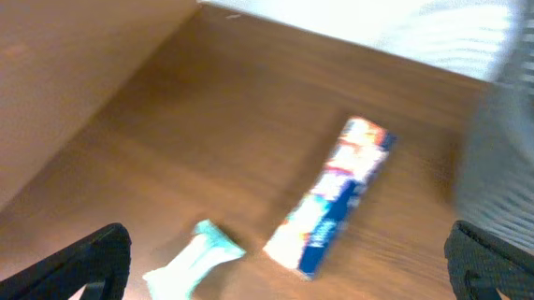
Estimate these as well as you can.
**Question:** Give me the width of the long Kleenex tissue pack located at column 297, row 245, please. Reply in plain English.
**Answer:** In reality, the long Kleenex tissue pack located at column 297, row 245 is 2.7 inches wide.

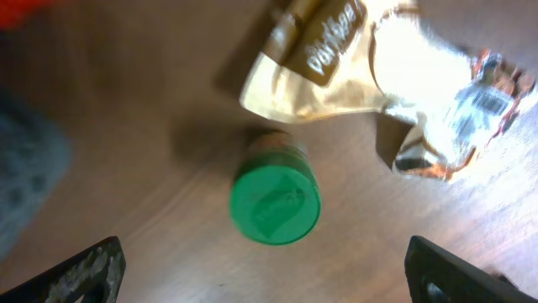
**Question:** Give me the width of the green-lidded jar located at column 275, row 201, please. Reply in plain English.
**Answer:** In reality, the green-lidded jar located at column 275, row 201 is 2.3 inches wide.

